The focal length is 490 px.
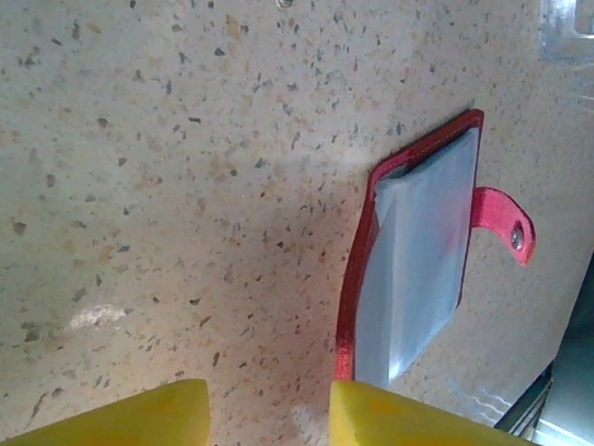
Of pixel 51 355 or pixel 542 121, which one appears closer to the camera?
pixel 51 355

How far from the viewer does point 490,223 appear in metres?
0.236

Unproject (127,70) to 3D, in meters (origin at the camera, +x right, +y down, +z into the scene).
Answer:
(-0.031, -0.028, 0.088)

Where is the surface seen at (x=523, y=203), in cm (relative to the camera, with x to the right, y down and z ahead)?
(14.4, -1.2, 32.4)

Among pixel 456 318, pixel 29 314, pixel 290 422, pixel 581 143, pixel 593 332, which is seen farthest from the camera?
pixel 593 332

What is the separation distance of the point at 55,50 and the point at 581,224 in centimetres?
54.9

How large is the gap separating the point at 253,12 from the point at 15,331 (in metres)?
0.081

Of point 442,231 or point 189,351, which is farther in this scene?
point 442,231

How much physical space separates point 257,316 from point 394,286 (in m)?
0.059

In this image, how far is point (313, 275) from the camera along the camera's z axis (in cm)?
15.7

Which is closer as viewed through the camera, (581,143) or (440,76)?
(440,76)

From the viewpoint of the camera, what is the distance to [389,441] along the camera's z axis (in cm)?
6.8

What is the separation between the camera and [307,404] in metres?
0.179

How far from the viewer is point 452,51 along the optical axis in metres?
0.185

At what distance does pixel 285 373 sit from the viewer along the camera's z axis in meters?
0.162

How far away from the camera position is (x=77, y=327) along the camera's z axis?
9.6 centimetres

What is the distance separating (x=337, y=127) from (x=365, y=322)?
0.202ft

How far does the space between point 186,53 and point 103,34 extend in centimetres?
1.8

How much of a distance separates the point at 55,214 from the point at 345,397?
59 millimetres

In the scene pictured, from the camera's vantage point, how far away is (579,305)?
691mm

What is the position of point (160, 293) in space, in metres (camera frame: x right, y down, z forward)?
(-0.031, 0.016, 0.110)

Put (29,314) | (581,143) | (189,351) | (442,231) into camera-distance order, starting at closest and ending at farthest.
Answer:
1. (29,314)
2. (189,351)
3. (442,231)
4. (581,143)

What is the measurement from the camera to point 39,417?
3.72 inches
